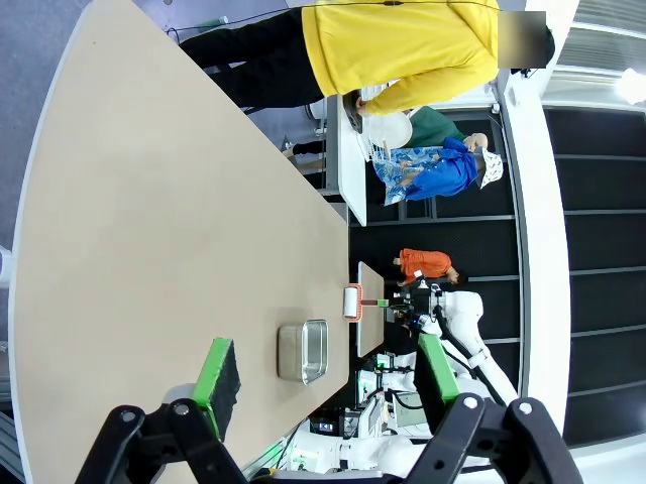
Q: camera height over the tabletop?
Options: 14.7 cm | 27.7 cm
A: 27.7 cm
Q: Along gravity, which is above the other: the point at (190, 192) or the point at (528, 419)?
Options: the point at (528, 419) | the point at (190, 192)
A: the point at (528, 419)
